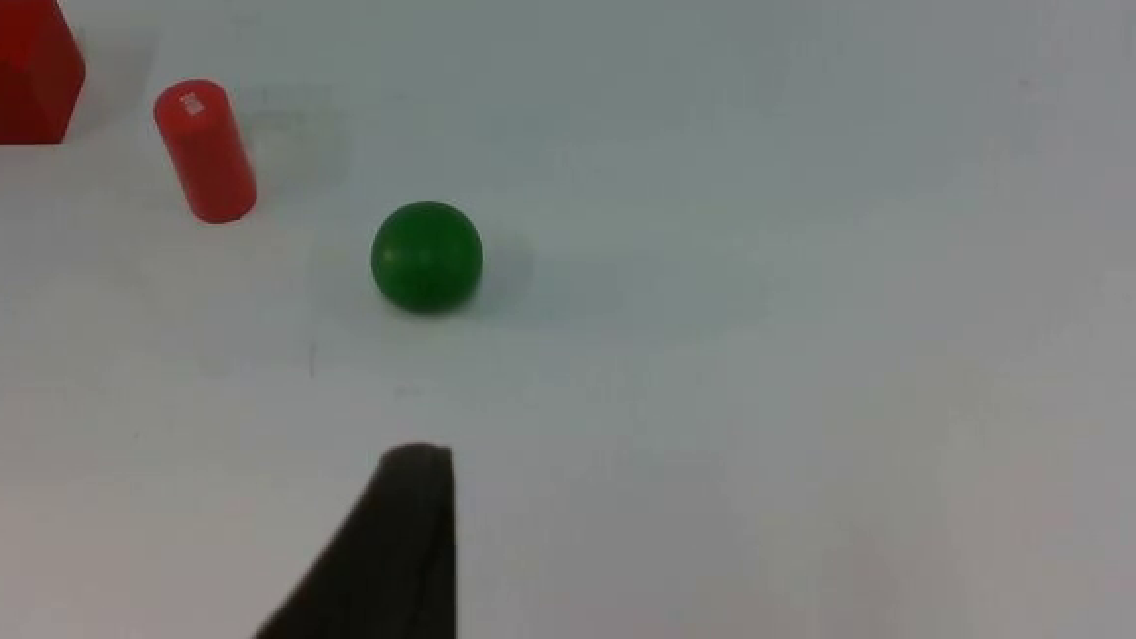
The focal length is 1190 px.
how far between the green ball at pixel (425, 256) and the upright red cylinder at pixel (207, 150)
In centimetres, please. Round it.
around 10 centimetres

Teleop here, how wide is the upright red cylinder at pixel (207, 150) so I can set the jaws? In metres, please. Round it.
around 0.03 metres

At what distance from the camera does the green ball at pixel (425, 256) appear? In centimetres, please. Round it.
around 45 centimetres

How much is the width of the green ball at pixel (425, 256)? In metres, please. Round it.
around 0.04 metres

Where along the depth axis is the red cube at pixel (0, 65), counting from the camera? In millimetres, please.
around 507 millimetres

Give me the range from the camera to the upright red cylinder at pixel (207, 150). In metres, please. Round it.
around 0.48 metres

